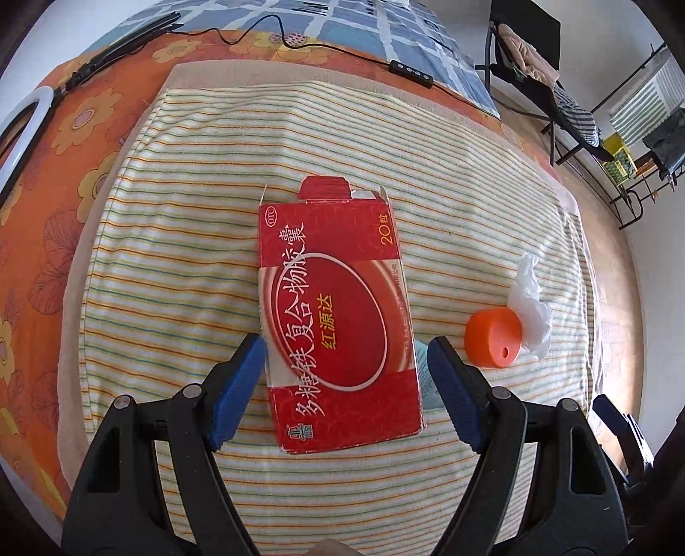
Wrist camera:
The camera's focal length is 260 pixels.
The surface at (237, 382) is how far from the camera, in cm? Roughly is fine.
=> 8 centimetres.
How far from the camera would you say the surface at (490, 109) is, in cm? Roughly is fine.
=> 39 centimetres.
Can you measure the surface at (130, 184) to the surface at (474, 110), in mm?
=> 467 millimetres.
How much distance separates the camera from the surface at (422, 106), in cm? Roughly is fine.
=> 24 centimetres.
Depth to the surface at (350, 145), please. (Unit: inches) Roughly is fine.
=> 8 inches.
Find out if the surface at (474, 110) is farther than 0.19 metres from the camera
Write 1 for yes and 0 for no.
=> 1
